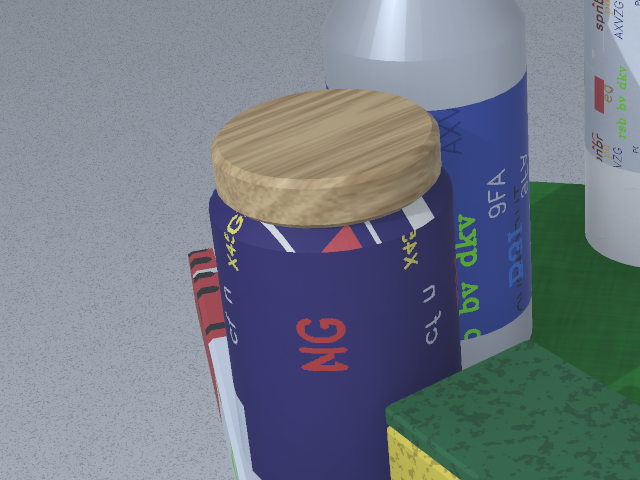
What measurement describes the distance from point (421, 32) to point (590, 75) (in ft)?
0.38

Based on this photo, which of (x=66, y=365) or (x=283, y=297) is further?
(x=66, y=365)

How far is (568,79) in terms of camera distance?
235.6 cm

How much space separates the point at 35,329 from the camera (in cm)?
181.2

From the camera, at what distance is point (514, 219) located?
0.48 m

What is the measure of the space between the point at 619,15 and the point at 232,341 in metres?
0.19

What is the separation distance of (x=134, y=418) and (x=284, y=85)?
95.0cm

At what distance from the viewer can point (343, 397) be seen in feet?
1.37

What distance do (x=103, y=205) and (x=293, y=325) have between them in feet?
5.65

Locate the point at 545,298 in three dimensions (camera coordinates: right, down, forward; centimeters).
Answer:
(8.4, 2.2, 54.2)

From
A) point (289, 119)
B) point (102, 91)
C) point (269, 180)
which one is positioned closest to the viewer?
point (269, 180)

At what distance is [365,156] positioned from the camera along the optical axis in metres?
0.40

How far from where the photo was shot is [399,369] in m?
0.42

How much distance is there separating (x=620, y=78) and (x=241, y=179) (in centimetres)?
18.5

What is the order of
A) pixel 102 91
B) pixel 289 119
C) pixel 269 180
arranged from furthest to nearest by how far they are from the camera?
pixel 102 91 → pixel 289 119 → pixel 269 180

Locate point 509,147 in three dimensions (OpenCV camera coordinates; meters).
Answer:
(0.061, -0.030, 0.471)

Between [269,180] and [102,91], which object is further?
[102,91]

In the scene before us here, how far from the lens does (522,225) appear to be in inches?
19.36

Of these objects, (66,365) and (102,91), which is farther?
(102,91)

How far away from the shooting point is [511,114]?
0.47 metres

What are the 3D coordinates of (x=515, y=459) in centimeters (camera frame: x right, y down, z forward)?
(5.3, 5.9, 39.2)

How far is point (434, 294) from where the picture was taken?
418 mm

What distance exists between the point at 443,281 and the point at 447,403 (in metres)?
0.04
